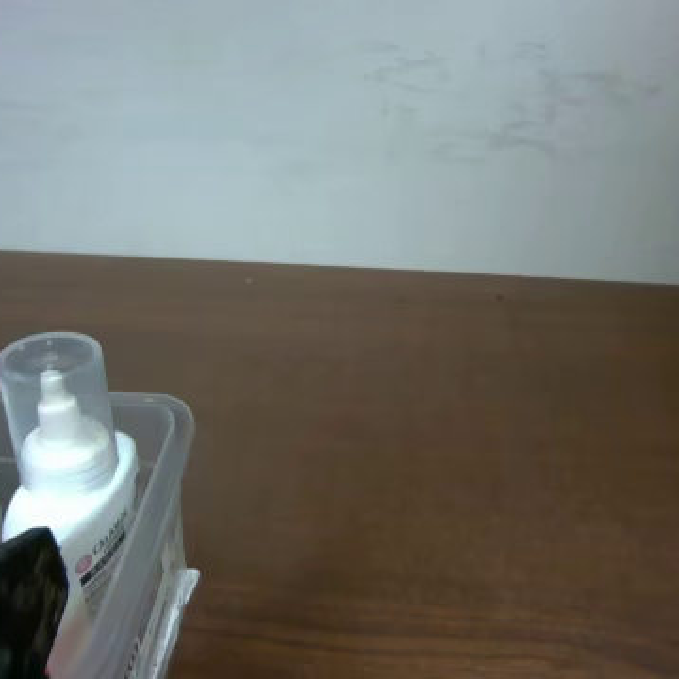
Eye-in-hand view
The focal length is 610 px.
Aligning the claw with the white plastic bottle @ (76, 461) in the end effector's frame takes 9 cm left and 5 cm down.
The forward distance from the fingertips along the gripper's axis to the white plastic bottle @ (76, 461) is 9 cm.
